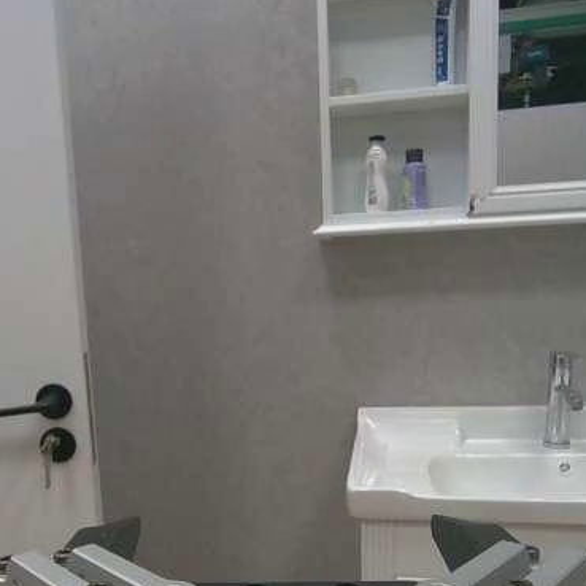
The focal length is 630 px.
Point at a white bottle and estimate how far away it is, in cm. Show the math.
Location: (377, 194)
Endpoints: (377, 135), (377, 212)
Apparent size = 212 − 135 = 77 px
Actual size ≈ 15.2 cm
Depth = focal length × actual size / apparent size = 630 × 15.2 / 77 = 124.4 cm
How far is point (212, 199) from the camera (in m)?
1.37
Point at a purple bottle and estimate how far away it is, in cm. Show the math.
Location: (416, 194)
Endpoints: (416, 150), (416, 208)
Apparent size = 208 − 150 = 58 px
Actual size ≈ 11.4 cm
Depth = focal length × actual size / apparent size = 630 × 11.4 / 58 = 123.8 cm
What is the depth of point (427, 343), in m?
1.33
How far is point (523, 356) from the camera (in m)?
1.29
